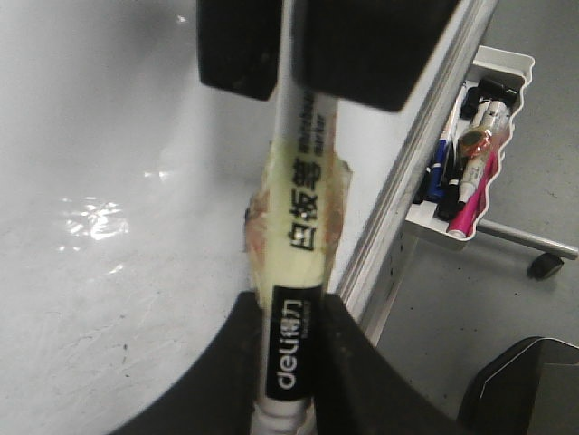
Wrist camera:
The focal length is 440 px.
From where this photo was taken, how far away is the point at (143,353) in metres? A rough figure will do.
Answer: ~0.16 m
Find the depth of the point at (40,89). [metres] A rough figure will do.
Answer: ~0.15 m
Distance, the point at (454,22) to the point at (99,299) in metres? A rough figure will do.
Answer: ~0.27 m
